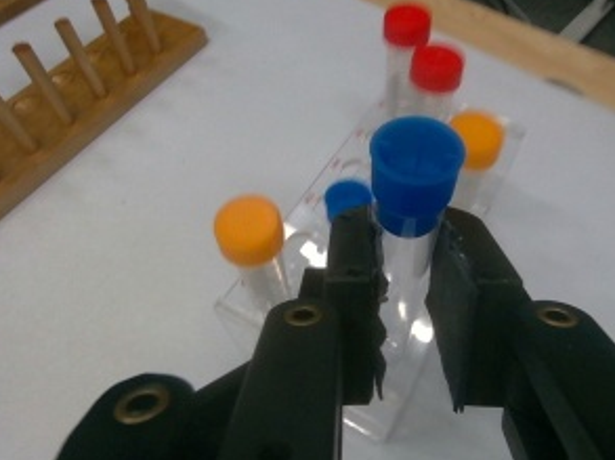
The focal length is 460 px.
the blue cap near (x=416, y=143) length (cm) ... 2
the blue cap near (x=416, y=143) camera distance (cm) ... 7
